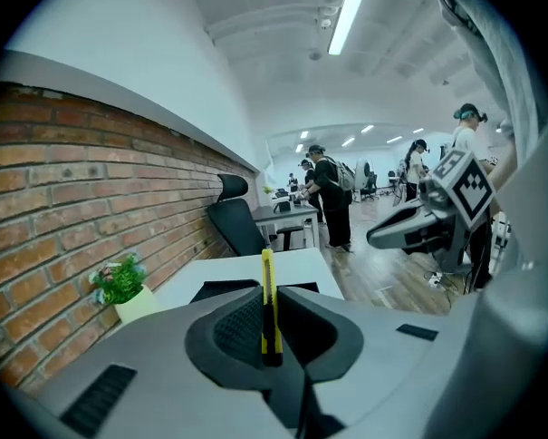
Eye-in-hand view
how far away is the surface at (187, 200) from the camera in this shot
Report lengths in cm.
approximately 68.3 cm

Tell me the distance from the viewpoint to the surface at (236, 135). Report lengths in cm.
approximately 133.6 cm

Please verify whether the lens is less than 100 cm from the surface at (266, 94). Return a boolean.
false

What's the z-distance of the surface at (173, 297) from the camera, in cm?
approximately 35.8 cm

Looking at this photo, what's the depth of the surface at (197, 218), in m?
approximately 0.741 m

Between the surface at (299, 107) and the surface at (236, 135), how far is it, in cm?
approximately 195.3 cm

